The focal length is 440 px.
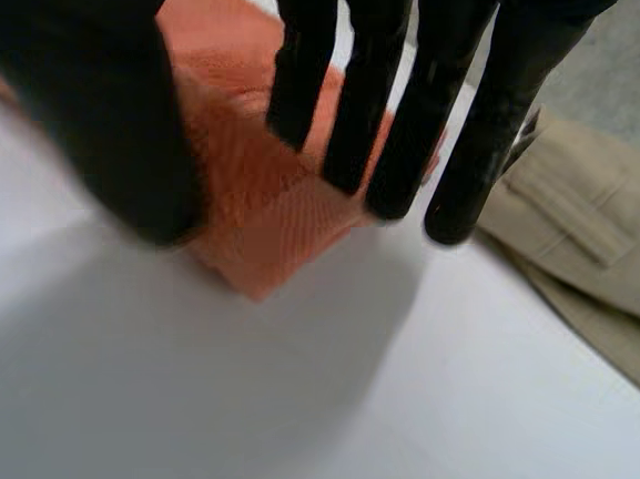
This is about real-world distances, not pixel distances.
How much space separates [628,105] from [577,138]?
0.427m

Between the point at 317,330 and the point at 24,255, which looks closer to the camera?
the point at 24,255

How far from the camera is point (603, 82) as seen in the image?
515mm

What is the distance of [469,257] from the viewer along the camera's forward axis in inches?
8.17

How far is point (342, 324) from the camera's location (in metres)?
0.140

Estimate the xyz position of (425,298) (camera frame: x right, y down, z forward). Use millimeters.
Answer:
(41, 23, 170)

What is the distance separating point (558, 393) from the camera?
6.51 inches

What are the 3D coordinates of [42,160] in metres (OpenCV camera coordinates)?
(-0.083, -0.024, 0.129)

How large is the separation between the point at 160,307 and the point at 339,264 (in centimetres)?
6.9

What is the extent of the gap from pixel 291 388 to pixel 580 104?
566 mm

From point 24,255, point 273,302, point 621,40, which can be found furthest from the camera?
point 621,40

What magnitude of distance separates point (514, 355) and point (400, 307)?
0.051m

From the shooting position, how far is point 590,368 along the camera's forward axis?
7.29 inches

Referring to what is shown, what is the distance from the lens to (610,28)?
492 mm

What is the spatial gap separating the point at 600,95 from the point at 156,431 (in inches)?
23.75

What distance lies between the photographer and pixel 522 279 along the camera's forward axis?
8.35 inches

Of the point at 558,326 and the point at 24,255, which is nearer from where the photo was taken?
the point at 24,255

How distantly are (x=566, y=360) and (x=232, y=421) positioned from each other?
0.146 metres

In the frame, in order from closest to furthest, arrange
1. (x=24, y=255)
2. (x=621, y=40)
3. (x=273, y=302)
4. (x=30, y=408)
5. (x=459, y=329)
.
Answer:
(x=30, y=408), (x=24, y=255), (x=273, y=302), (x=459, y=329), (x=621, y=40)

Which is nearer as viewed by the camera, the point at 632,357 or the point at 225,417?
the point at 225,417

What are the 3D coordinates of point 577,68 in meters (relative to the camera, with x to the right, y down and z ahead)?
(0.304, -0.203, 0.519)

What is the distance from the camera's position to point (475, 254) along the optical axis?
211 millimetres

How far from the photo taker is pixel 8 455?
0.077 meters
